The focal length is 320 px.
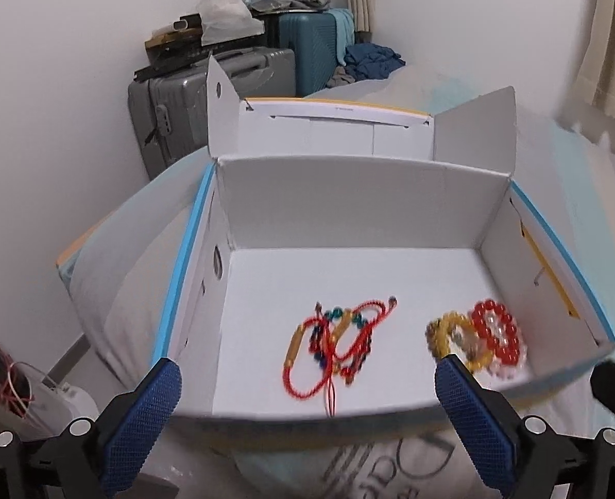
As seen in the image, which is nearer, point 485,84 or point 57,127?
point 57,127

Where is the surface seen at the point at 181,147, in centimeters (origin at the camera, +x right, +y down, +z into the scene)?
(-30.4, -25.1, 69.7)

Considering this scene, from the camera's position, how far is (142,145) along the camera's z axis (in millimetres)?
780

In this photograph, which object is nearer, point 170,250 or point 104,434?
point 104,434

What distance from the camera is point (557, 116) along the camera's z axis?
0.88 m

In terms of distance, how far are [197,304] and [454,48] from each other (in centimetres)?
130.9

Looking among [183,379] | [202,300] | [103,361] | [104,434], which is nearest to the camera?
[104,434]

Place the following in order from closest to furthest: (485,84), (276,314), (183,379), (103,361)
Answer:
(183,379), (276,314), (103,361), (485,84)

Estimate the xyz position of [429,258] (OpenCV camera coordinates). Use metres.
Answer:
(0.151, 0.009, 0.370)

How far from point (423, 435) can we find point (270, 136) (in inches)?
18.55

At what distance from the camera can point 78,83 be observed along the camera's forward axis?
547mm

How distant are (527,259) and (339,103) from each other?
380 millimetres

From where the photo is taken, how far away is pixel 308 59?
2.889ft

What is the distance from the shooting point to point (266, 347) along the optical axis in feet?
0.92

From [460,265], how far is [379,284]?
0.12m

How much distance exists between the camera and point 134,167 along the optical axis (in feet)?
2.68

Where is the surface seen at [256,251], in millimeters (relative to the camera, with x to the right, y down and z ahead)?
(-59, 2, 364)

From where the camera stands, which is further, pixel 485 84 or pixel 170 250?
pixel 485 84

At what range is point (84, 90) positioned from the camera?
57.5cm

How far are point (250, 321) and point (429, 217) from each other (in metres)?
0.23

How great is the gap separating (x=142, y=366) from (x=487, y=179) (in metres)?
0.44

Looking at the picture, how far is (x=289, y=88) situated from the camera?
0.89 meters

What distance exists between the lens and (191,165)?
51.1cm
